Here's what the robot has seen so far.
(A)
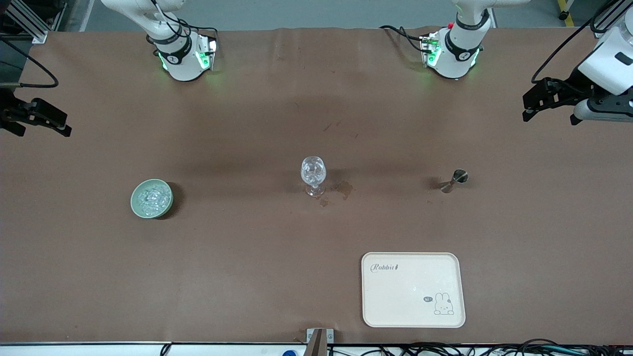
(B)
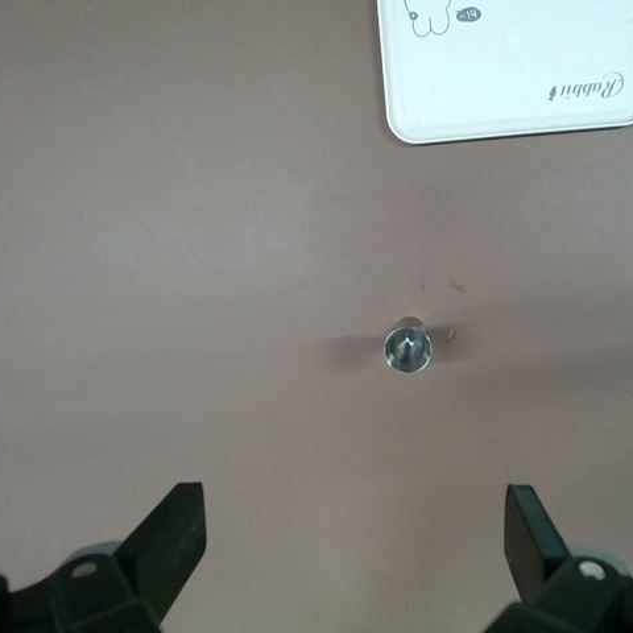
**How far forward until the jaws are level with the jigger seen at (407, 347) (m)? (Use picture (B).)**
0.358

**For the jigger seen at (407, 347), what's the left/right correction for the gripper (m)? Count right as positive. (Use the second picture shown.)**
+0.030

